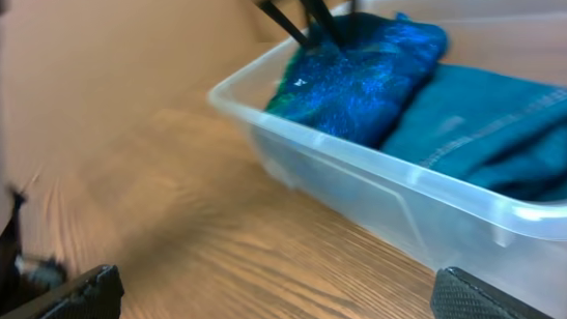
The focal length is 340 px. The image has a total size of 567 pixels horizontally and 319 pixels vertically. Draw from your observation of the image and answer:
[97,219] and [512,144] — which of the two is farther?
[97,219]

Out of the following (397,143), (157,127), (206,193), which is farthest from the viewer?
(157,127)

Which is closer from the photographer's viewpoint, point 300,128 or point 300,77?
point 300,128

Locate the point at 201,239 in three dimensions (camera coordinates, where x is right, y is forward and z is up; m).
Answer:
(-0.103, 0.419, -0.101)

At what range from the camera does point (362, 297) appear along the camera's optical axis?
278 mm

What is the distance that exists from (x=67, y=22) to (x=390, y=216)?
865 mm

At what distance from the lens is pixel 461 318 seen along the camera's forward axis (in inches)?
3.22

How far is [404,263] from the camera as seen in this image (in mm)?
288

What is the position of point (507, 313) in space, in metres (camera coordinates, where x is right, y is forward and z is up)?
(0.044, 0.067, -0.030)

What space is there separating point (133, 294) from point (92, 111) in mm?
632

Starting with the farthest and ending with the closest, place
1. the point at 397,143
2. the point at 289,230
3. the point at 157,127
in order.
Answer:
the point at 157,127 > the point at 289,230 > the point at 397,143

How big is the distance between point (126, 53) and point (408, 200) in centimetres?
87.5

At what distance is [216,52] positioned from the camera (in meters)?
1.039

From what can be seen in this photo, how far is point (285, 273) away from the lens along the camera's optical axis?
1.076 ft

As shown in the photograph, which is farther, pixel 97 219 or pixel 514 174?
pixel 97 219

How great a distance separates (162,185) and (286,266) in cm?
32.9

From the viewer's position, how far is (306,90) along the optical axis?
38.1 centimetres

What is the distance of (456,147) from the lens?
0.815 feet

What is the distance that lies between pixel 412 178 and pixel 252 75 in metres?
0.310

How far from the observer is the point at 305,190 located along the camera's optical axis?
0.394m

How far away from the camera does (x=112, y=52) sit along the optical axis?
0.851m

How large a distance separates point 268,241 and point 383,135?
0.547ft

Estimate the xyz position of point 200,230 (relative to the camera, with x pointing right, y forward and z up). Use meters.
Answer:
(-0.108, 0.436, -0.093)
